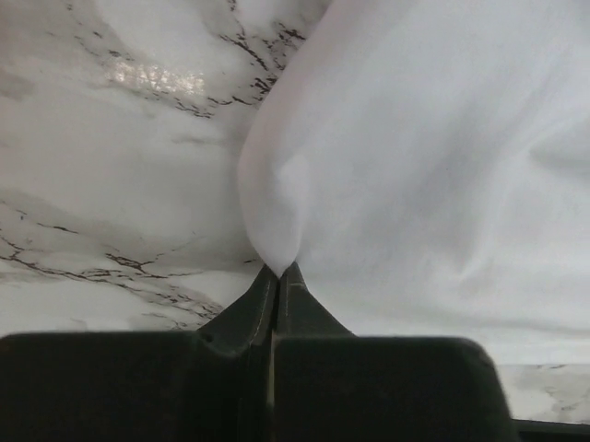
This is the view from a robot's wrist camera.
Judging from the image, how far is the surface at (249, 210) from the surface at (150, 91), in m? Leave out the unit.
0.05
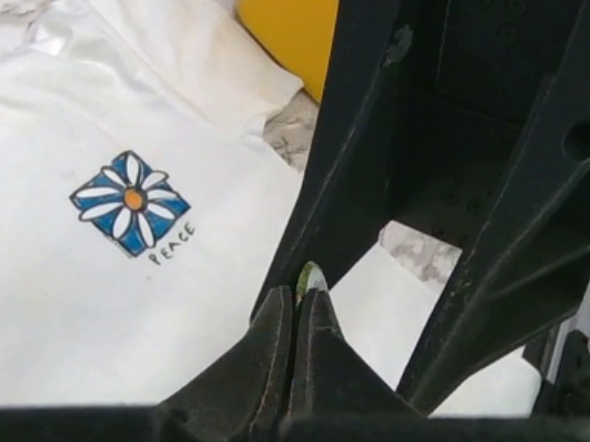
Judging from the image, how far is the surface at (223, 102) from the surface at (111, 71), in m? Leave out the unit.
0.11
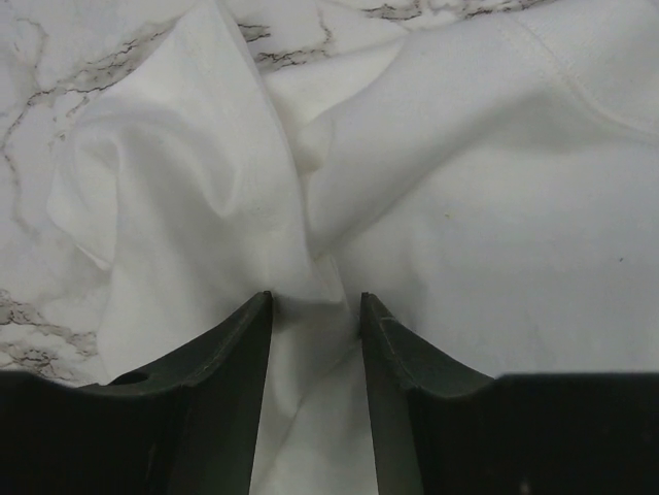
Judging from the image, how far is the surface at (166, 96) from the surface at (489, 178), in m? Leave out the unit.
0.12
